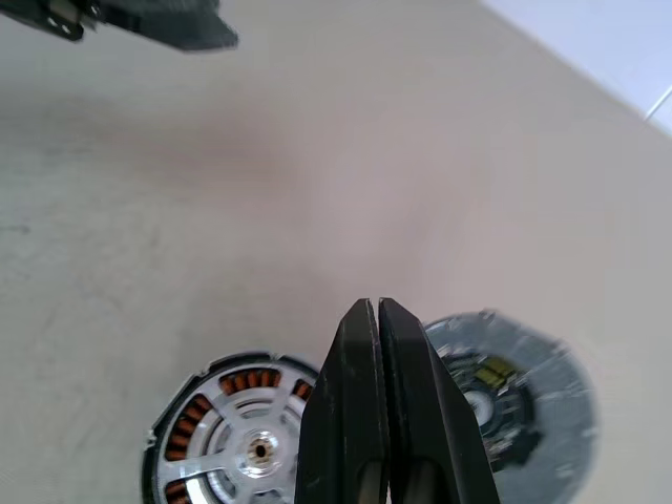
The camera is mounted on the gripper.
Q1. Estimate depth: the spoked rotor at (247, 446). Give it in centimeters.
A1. 17.5 centimeters

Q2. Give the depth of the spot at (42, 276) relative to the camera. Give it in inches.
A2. 9.0 inches

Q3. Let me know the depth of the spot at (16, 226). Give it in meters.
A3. 0.243 meters

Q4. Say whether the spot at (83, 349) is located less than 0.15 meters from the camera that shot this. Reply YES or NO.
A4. NO

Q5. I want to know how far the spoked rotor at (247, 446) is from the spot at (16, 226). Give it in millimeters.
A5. 193 millimeters

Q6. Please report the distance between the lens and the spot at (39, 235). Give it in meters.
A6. 0.243 meters

